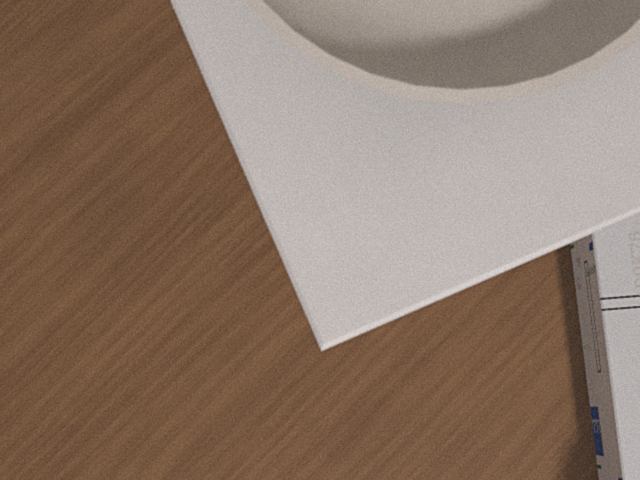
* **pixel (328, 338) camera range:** 0.226 meters
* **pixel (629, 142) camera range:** 0.234 meters
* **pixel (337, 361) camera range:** 0.468 meters
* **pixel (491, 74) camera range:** 0.220 meters
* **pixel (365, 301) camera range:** 0.227 meters
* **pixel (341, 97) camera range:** 0.235 meters
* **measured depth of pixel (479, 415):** 0.464 meters
